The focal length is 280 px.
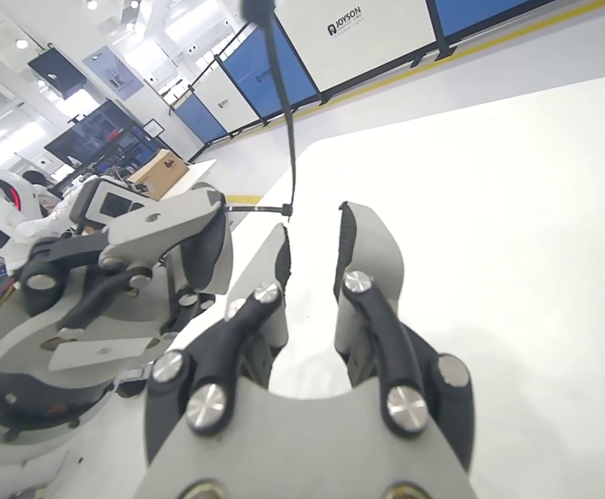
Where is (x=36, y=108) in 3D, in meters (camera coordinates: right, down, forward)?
(-3.697, -1.981, 3.666)

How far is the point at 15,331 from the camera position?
4.63 inches

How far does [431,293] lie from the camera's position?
23.9 centimetres

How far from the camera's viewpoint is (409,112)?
1.707 metres

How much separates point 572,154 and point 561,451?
25.2 cm

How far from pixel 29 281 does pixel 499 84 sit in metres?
1.994

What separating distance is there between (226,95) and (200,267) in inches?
162.34

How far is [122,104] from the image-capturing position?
149.24 inches

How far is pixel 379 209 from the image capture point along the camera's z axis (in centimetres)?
35.0

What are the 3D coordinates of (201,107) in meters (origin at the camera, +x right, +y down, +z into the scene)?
(-1.510, -2.202, 3.903)

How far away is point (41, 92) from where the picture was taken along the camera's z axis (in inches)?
143.24

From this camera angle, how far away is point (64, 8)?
10.489 feet

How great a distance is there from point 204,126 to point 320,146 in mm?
4402

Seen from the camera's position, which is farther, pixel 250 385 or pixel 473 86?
pixel 473 86

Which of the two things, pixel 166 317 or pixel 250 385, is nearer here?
pixel 250 385

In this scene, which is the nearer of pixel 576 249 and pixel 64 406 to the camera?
pixel 64 406

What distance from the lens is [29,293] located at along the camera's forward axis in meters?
0.112
